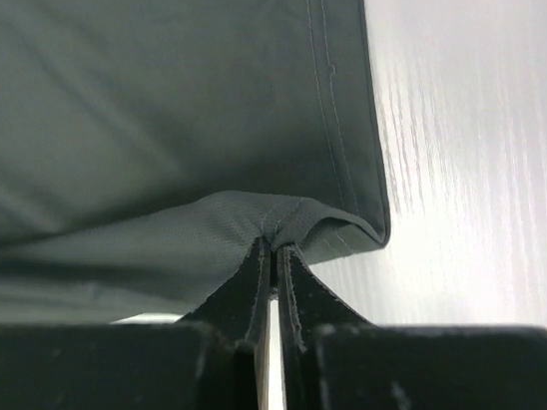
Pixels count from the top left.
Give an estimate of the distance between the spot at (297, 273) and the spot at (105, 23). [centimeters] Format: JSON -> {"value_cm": 15.5}
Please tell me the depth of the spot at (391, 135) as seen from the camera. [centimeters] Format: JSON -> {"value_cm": 19.2}
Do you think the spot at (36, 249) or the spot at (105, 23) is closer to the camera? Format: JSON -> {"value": "spot at (105, 23)"}
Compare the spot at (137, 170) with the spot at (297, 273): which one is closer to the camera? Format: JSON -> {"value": "spot at (297, 273)"}
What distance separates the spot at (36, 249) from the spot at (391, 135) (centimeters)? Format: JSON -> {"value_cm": 19.1}
